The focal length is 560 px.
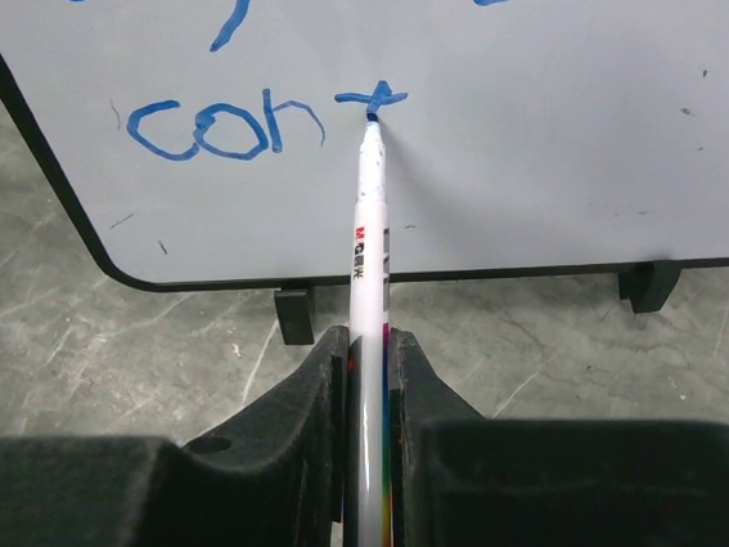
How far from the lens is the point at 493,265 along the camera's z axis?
22.9cm

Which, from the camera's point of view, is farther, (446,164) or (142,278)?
(142,278)

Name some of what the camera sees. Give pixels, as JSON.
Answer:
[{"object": "white marker", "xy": [367, 251]}]

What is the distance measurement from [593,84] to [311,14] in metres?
0.09

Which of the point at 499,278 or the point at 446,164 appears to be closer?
the point at 446,164

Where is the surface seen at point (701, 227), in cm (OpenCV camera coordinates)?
(13.6, -1.9, 21.6)

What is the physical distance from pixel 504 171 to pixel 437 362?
0.10 meters

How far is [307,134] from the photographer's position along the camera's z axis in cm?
17.7

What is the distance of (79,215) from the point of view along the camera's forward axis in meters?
0.20

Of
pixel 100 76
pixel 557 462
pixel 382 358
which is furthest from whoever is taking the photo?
pixel 100 76

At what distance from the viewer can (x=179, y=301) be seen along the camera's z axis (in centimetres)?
25.6

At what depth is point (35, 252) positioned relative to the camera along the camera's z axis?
0.834ft

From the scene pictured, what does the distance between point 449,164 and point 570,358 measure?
12.9cm

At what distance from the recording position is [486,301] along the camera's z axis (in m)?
0.26

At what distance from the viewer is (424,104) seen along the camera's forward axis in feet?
0.56

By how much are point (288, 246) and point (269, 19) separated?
0.09 m

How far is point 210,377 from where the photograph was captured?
256 millimetres

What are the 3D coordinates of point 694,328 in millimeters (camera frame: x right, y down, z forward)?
(164, 27, 266)
